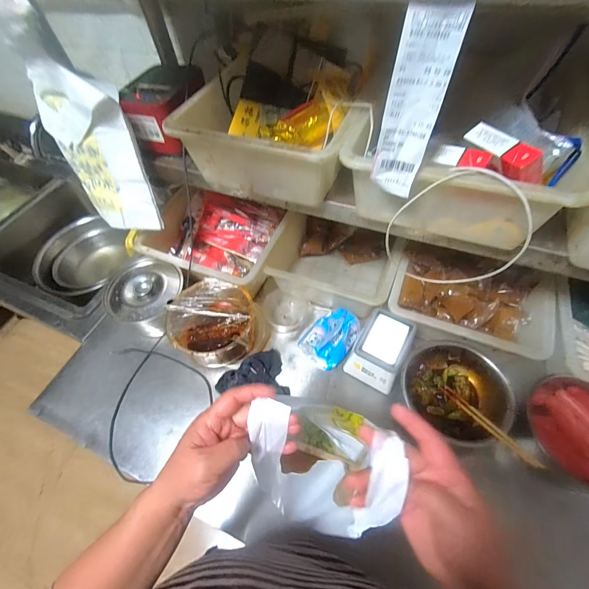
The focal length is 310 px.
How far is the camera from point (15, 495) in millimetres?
1505

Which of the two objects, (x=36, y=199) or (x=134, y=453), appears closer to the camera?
(x=134, y=453)

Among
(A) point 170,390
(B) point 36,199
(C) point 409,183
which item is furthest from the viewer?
(B) point 36,199

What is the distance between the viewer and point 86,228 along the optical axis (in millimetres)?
1193

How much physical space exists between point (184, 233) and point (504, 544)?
97.0 centimetres

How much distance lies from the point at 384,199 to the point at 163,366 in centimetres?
57.6

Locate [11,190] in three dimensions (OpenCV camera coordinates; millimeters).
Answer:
(-1238, -453, 1325)

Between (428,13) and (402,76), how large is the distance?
0.159ft

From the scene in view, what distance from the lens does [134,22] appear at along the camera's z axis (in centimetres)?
77.4

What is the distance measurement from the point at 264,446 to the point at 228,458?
47 mm

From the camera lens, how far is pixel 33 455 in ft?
5.023

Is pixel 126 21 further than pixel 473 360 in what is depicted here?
Yes

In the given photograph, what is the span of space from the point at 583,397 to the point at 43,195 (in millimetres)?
1676

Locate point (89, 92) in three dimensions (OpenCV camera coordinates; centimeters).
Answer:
(-32.6, -32.1, 48.2)

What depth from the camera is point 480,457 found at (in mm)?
632

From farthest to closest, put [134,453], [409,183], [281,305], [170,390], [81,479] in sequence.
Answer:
1. [81,479]
2. [281,305]
3. [170,390]
4. [134,453]
5. [409,183]

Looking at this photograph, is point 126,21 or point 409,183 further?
point 126,21

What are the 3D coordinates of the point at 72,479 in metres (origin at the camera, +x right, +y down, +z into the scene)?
(-0.997, 0.831, 1.382)

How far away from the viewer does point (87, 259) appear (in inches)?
47.05

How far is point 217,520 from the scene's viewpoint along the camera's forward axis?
75.5 cm

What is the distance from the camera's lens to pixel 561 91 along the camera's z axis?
1.531 feet

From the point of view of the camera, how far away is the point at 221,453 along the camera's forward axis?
0.285 m

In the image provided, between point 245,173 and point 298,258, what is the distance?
358mm
